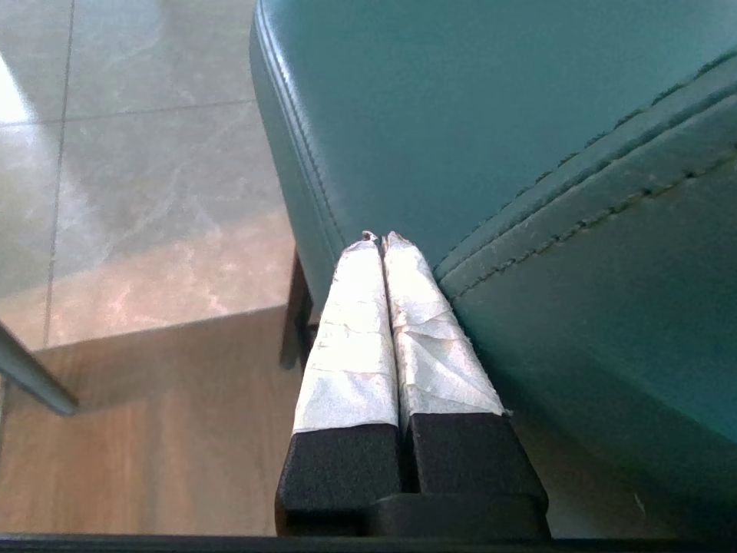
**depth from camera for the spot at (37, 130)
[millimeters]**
around 1112 mm

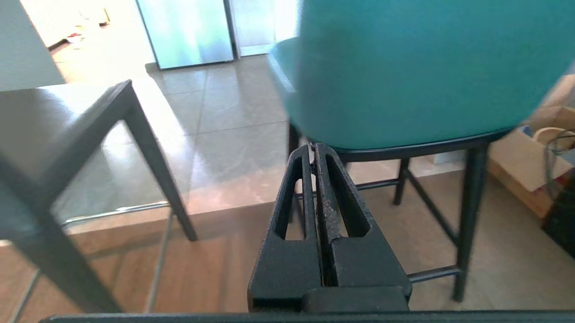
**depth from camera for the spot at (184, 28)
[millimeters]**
around 2200 mm

